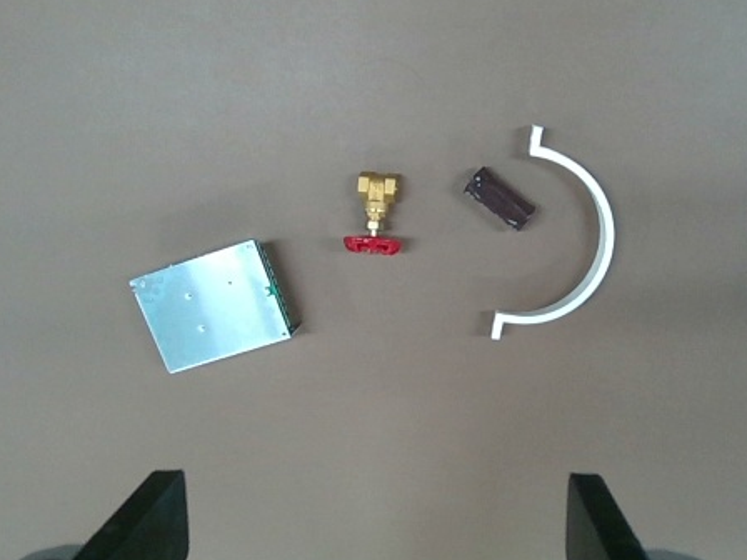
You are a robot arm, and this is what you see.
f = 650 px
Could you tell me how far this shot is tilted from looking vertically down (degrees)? Around 16°
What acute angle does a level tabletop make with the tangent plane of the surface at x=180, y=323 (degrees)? Around 1°
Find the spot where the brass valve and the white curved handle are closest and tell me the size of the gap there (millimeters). Around 114 mm
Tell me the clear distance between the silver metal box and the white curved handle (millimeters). Around 185 mm
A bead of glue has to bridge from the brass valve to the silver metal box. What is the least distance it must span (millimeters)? Around 96 mm
